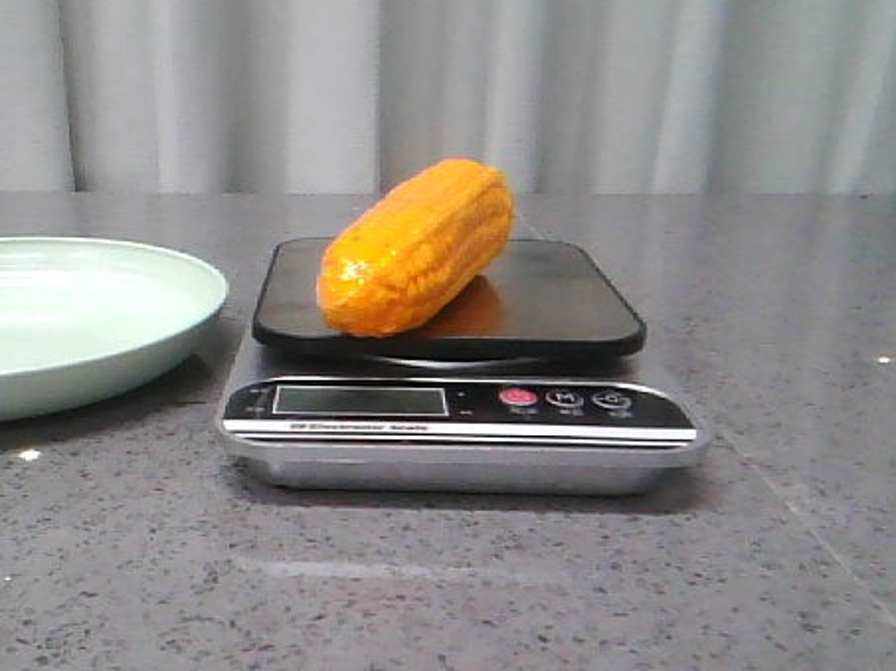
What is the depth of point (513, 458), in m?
0.275
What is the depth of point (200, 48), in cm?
73.4
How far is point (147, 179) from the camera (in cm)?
80.1
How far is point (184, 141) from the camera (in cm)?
75.0
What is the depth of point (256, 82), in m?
0.807
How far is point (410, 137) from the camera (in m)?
0.824
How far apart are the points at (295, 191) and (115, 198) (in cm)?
15.4
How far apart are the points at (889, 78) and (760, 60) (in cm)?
10.4
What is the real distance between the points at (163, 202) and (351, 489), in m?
0.537
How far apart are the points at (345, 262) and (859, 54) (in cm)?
63.1
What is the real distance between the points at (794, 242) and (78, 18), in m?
0.618
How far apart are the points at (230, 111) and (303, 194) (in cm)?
9.4
